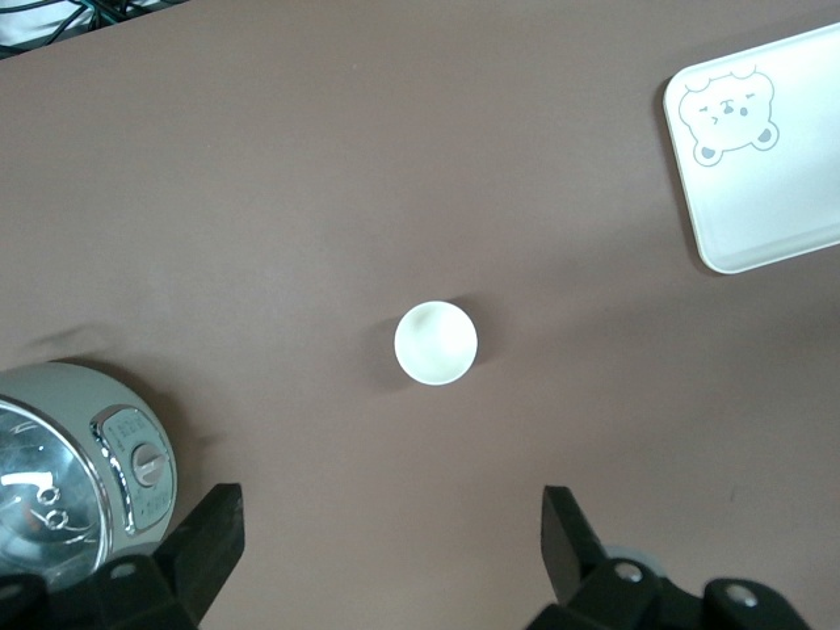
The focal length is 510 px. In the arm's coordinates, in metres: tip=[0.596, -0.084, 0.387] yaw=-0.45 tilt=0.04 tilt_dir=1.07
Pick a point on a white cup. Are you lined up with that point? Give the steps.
White cup: at (436, 340)
Where the gripper would land: (413, 369)
Error right in the image ≈ 0.023 m
Error up in the image ≈ 0.023 m
Image right, in the arm's axes = (cos(yaw), sin(yaw)) = (cos(-0.45), sin(-0.45)) = (0.900, -0.435)
Image up, in the arm's axes = (-sin(yaw), cos(yaw)) = (0.435, 0.900)
Move = error right × image right + error up × image up = 0.023 × (0.900, -0.435) + 0.023 × (0.435, 0.900) = (0.031, 0.011) m
Target = tip + move = (0.596, -0.084) + (0.031, 0.011) = (0.627, -0.073) m
Length of the move = √(0.031² + 0.011²) = 0.033 m
Lined up (within 0.02 m)? 0.033 ≥ 0.02, so no
